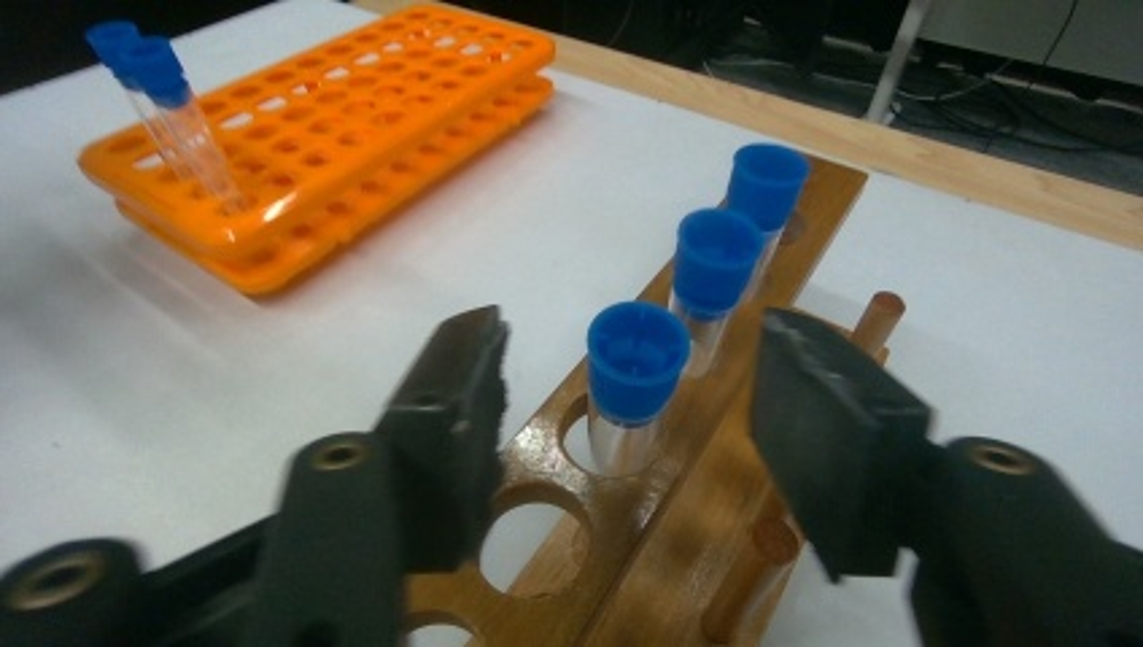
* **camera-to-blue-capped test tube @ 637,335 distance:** 0.099 m
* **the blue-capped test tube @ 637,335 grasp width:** 0.014 m
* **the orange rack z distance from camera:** 0.297 m
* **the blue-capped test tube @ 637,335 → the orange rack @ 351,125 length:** 0.255 m
